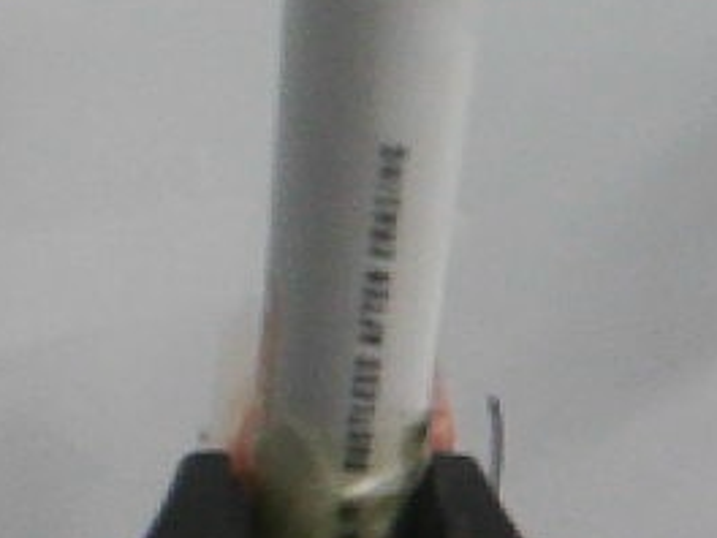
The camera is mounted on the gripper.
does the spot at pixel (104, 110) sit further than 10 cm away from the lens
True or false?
true
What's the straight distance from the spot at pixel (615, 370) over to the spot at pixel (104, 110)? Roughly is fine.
15 cm
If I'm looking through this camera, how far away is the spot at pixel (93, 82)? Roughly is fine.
17 cm
